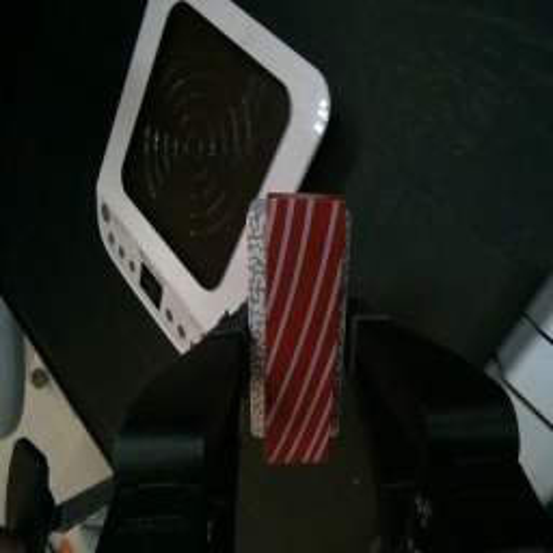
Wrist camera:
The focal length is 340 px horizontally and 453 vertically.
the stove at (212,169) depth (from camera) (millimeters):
242
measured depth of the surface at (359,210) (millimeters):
212
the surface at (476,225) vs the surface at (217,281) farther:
surface at (217,281)
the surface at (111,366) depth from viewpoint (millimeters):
343
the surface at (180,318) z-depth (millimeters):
259
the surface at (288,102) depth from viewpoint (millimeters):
208
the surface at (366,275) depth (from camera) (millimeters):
213
